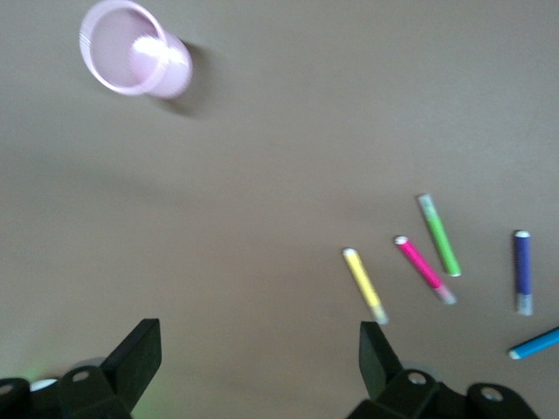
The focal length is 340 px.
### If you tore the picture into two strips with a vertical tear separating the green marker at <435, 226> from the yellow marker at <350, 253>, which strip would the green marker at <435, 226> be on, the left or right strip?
right

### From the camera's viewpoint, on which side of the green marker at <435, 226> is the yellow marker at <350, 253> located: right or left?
left

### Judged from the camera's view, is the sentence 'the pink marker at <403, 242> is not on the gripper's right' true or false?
false

